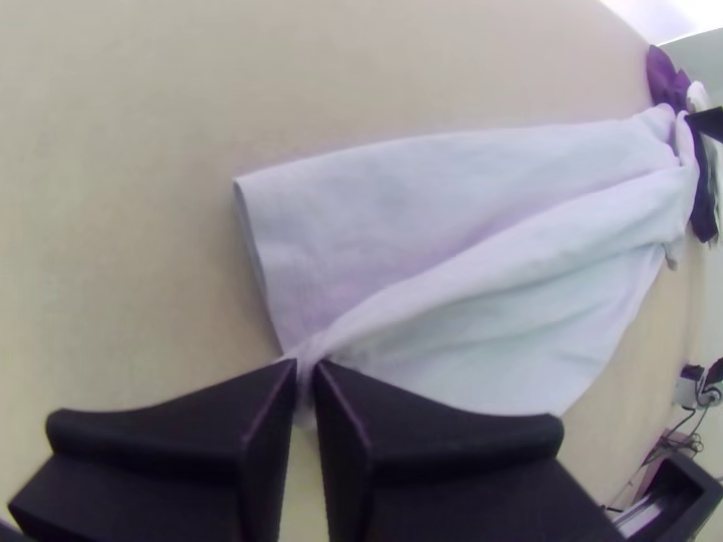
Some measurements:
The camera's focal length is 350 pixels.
1. Is pixel (566, 143) nearer to the point the photo was taken from than pixel (358, 274)?
1: Yes
2: No
2
2. Out of the shirt seen at (469, 291) and pixel (273, 257), which one is the farther away?
1: the shirt seen at (469, 291)
2: pixel (273, 257)
1
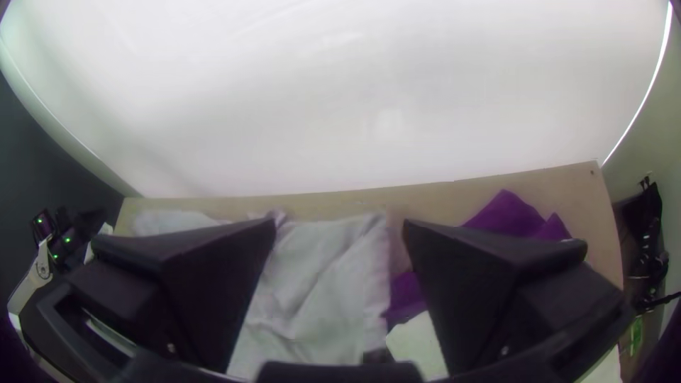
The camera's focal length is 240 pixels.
3. Is the t-shirt seen at (318, 276) nearer to the point the photo was taken from than pixel (258, 124)?
1: Yes
2: No
1
4. Out of pixel (431, 135) and pixel (413, 170), which one is the farther away?
1: pixel (431, 135)
2: pixel (413, 170)
2
